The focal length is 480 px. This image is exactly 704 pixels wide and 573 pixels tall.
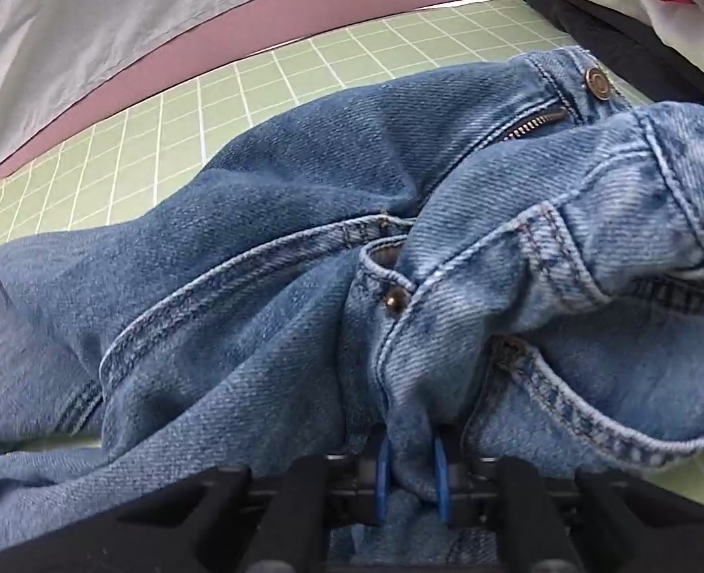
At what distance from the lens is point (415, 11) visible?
444mm

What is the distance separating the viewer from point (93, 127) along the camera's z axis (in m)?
0.41

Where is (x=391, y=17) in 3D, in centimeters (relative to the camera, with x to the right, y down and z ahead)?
(3.1, -27.1, 43.9)

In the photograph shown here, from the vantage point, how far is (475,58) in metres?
0.35

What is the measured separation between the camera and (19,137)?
402mm

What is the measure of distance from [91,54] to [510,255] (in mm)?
464

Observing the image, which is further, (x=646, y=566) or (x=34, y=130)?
(x=34, y=130)

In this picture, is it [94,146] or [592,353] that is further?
[94,146]

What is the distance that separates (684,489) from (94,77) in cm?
54.1

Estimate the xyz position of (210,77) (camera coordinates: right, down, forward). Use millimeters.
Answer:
(-137, -195, 416)

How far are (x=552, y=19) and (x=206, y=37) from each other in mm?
325

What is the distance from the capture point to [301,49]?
417 mm

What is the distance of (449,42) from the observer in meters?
0.38

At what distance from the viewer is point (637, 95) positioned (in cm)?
28.9

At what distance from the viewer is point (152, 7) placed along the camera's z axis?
385mm

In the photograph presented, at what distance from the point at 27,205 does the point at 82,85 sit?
13.5cm

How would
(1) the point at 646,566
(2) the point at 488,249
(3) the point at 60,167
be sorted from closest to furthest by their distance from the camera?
1. (1) the point at 646,566
2. (2) the point at 488,249
3. (3) the point at 60,167
